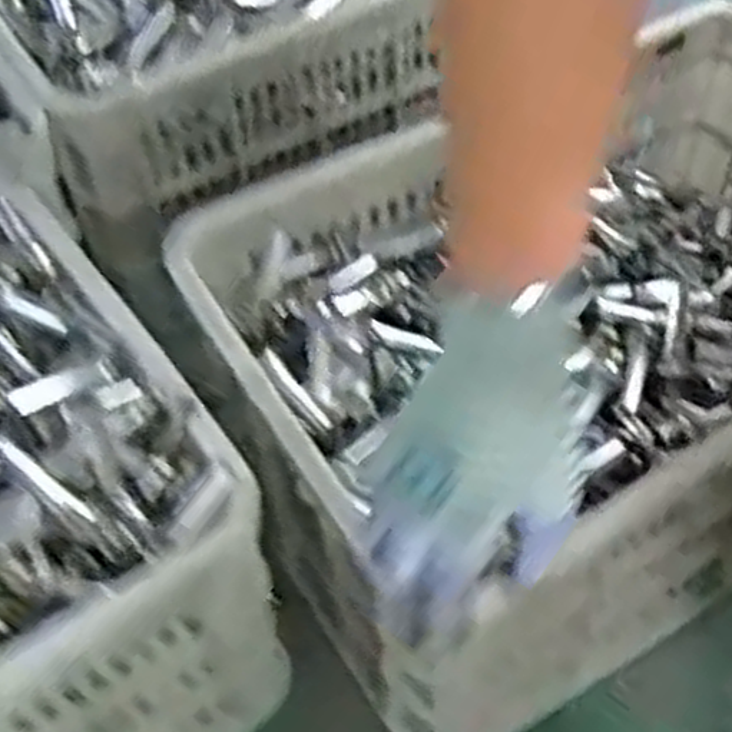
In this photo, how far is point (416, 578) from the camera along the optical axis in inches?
19.20

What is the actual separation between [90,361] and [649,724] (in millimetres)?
497

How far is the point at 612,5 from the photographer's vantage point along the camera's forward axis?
0.387 metres

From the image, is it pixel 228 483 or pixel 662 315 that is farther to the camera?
pixel 662 315

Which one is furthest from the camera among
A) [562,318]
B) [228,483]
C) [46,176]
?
[46,176]

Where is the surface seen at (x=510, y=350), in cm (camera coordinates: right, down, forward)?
(6.0, -0.6, 45.7)

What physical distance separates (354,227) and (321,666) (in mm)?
344

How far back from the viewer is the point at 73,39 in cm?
91.3

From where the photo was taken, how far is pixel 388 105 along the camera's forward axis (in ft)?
3.376

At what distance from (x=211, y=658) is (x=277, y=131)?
46.8 centimetres

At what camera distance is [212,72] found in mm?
920

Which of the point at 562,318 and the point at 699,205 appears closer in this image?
the point at 562,318

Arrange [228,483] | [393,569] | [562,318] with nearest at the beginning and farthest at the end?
[562,318]
[393,569]
[228,483]

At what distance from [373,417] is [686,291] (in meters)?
0.254

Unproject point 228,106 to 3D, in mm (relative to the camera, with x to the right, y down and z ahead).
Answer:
(-111, -211, 946)

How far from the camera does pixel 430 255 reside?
2.814 ft

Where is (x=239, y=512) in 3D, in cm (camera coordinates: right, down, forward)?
(-7.2, 8.5, 64.4)

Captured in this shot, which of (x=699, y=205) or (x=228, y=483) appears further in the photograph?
(x=699, y=205)

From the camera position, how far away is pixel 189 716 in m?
0.786

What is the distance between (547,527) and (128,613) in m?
0.272

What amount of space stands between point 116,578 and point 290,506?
0.786 feet

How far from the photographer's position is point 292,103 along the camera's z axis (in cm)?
98.2

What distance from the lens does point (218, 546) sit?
2.108 ft
